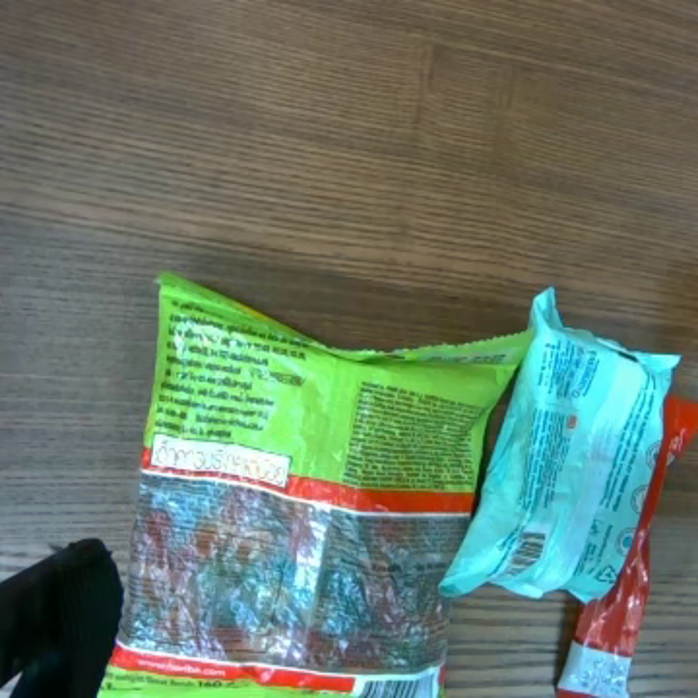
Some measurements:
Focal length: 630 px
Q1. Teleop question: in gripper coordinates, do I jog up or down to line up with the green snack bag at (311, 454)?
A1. down

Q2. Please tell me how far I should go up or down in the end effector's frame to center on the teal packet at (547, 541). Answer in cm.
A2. down: 10.5 centimetres

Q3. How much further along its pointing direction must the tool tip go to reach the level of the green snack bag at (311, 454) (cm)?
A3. ~11.9 centimetres

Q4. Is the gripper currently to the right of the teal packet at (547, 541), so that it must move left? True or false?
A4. false

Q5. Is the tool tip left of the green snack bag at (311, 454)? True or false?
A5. false

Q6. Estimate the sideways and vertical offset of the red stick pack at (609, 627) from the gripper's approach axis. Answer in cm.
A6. right: 7.8 centimetres and down: 16.4 centimetres

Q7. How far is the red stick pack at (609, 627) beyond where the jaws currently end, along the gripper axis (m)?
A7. ~0.129 metres

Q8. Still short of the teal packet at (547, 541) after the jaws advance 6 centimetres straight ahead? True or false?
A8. true

